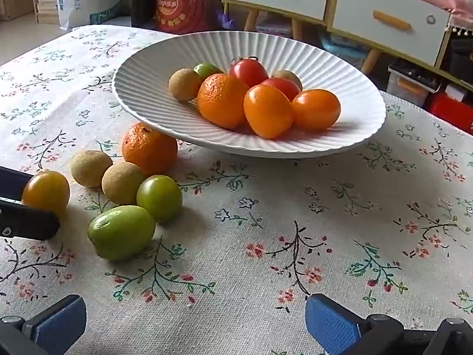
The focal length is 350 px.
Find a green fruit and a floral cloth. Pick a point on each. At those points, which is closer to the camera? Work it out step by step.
Green fruit: at (119, 233), depth ≈ 17.3 cm
Floral cloth: at (423, 226), depth ≈ 20.4 cm
Comparison: 17.3 < 20.4
Answer: green fruit
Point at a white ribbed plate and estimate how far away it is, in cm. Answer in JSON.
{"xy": [140, 85], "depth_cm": 25.2}
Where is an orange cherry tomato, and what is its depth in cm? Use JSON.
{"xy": [316, 108], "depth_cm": 21.5}
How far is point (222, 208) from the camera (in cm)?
20.9
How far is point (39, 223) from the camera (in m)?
0.18
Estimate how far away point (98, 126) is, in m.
0.27
